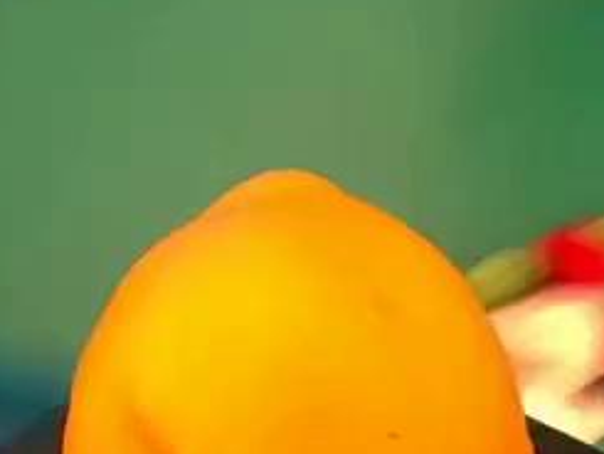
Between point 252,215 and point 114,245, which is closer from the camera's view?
point 252,215

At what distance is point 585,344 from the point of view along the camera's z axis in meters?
0.318

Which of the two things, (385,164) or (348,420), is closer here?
(348,420)

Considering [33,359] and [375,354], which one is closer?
[375,354]

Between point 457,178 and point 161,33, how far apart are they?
159mm

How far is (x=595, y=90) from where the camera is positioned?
40.5cm

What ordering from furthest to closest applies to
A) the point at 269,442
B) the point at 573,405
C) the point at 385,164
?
the point at 385,164 → the point at 573,405 → the point at 269,442

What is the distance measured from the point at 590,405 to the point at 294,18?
226mm

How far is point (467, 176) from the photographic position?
0.382 metres

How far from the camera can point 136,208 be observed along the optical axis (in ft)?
1.186

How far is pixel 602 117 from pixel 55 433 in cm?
36.2

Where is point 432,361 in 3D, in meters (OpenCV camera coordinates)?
(0.013, 0.013, 0.080)

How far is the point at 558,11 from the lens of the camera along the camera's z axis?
1.381 ft

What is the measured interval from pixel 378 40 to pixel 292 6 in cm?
4.6

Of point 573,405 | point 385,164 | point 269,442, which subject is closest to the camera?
point 269,442

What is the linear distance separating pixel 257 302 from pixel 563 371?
0.264 metres

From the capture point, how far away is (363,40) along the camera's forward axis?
406 millimetres

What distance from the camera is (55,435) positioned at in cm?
8.8

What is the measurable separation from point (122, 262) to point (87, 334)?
0.117ft

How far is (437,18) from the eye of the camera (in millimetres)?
414

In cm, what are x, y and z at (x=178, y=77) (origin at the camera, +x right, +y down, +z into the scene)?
(-6.1, -7.2, 39.0)

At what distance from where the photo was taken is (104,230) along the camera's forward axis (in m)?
0.356

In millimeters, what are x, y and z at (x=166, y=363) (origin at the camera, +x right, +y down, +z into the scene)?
(-14, 14, 78)
